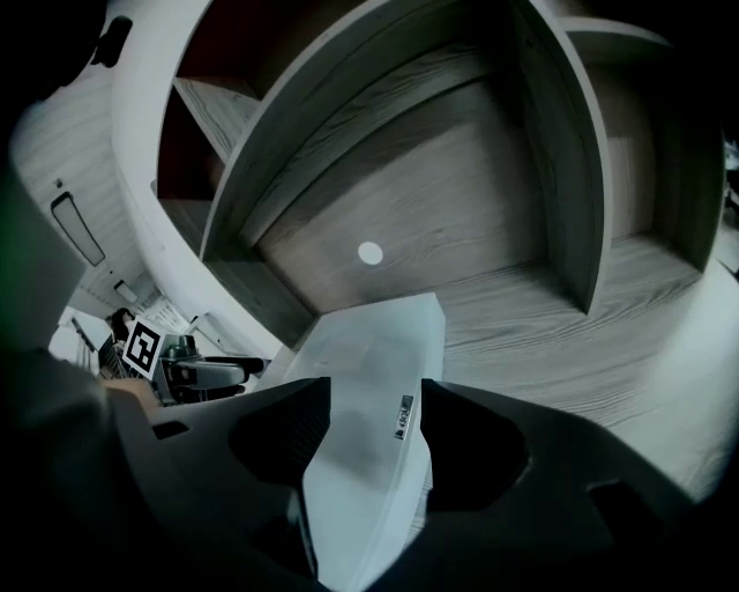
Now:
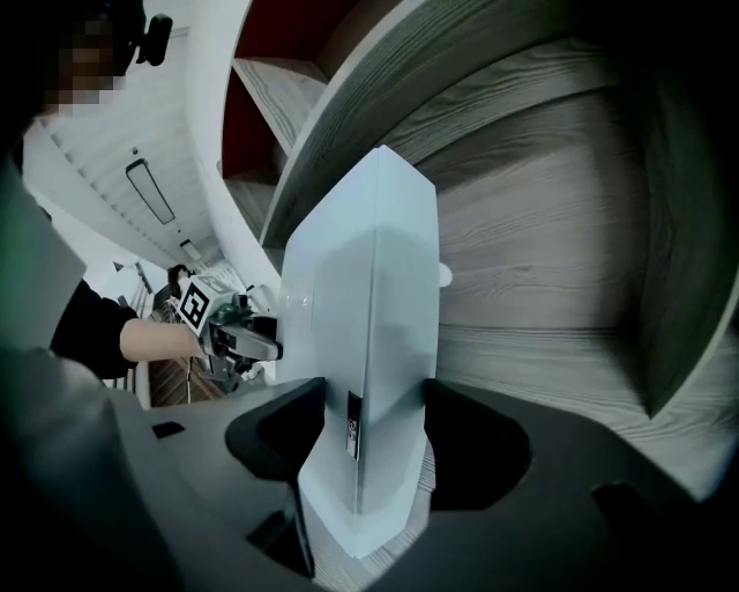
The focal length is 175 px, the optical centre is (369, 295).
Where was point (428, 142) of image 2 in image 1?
[343, 142]
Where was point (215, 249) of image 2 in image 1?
[150, 286]
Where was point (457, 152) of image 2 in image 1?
[367, 146]
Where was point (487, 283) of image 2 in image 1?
[412, 250]
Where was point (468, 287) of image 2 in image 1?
[397, 258]
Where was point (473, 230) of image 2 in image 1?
[390, 208]
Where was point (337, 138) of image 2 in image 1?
[266, 146]
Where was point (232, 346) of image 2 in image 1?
moved
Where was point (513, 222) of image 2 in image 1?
[420, 195]
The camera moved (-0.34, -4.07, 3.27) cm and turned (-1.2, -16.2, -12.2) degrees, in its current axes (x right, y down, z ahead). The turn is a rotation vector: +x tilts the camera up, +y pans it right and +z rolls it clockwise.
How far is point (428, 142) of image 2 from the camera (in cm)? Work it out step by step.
Same point in image 1: (343, 142)
Lens distortion: too large to triangulate
Depth ≈ 15.9 cm
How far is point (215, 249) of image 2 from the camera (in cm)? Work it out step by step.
Same point in image 1: (150, 286)
Lens distortion: too large to triangulate
Depth ≈ 338.5 cm
